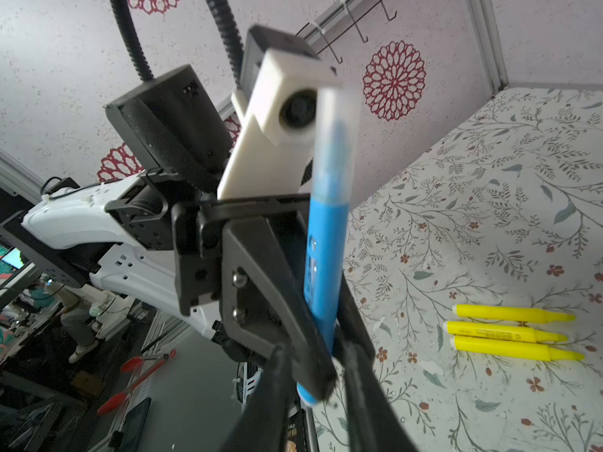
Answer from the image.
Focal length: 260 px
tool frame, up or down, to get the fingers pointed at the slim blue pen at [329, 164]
up
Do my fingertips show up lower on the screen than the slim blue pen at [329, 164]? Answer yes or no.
yes
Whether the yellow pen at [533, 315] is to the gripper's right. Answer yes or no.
yes
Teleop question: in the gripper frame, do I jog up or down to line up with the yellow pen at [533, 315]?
down
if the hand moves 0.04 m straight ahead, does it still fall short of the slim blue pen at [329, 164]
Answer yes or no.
no
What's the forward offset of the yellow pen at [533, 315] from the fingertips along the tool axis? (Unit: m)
0.166
